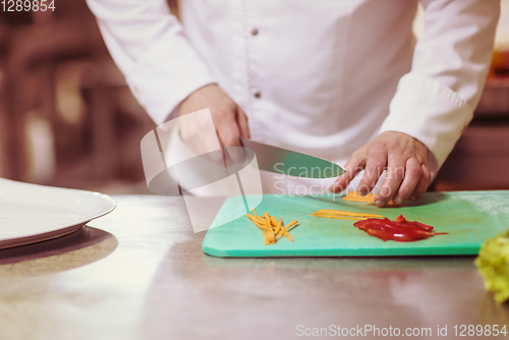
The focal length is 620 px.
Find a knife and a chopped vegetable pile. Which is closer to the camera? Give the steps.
Knife: at (291, 162), depth ≈ 106.1 cm
Chopped vegetable pile: at (396, 229), depth ≈ 83.2 cm
Depths: 83.2 < 106.1
Answer: chopped vegetable pile
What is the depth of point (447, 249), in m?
0.801
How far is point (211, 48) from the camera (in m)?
1.335
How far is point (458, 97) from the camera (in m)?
1.152
